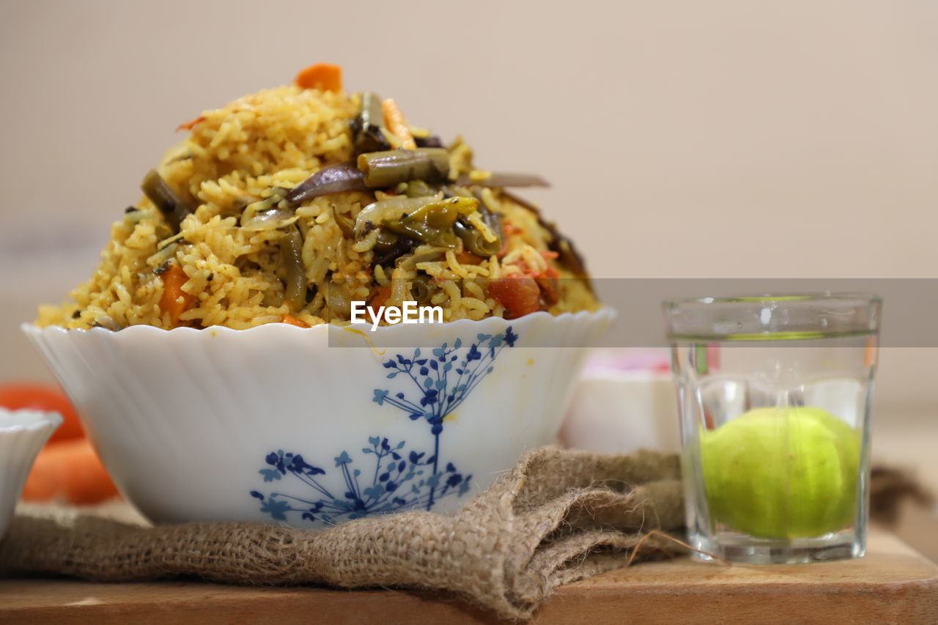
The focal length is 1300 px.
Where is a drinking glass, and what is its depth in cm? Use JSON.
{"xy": [774, 422], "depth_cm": 42.1}
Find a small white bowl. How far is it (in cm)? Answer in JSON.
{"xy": [318, 412], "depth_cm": 40.4}
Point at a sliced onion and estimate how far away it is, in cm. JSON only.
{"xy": [506, 180], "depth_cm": 47.6}
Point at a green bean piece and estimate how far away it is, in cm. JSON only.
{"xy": [404, 166], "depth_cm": 43.1}
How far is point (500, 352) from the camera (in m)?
0.41
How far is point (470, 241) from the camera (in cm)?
42.4
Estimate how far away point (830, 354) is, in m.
0.43
